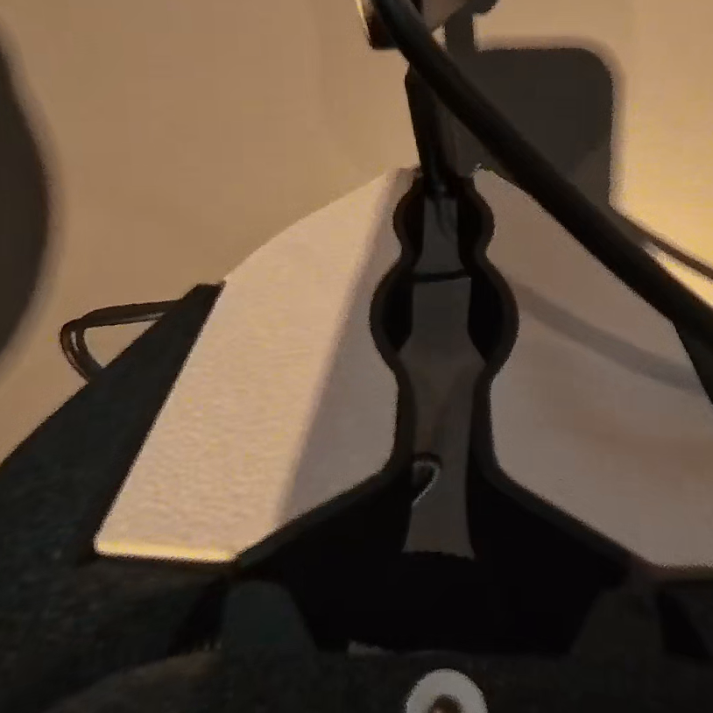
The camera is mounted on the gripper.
Seen from the camera, point column 335, row 171 lies at a depth of 0.215m.
The camera depth at point column 391, row 41 is 0.098m.
The camera sees point column 695, row 702 at a depth of 0.055m.
